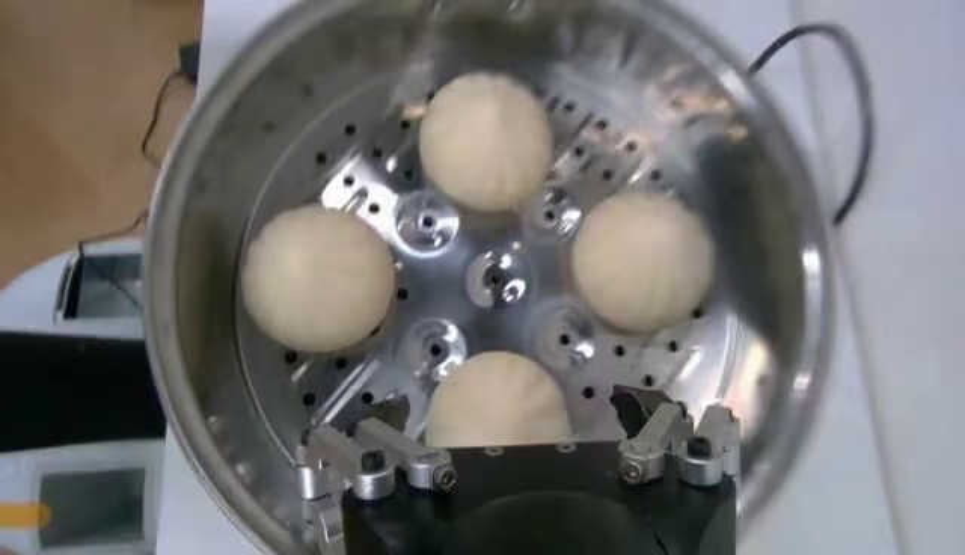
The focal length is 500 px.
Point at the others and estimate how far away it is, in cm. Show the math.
Pixel: (484, 139)
Opposite edges: (486, 73), (486, 210)
Size in the image = 210 - 73 = 137 px
Real size ≈ 7.3 cm
Depth = focal length × real size / size in the image = 500 × 7.3 / 137 = 26.6 cm
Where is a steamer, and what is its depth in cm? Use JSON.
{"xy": [204, 174], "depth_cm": 22.9}
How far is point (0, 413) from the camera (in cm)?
62.5
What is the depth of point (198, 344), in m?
0.221
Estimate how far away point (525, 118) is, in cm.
26.0
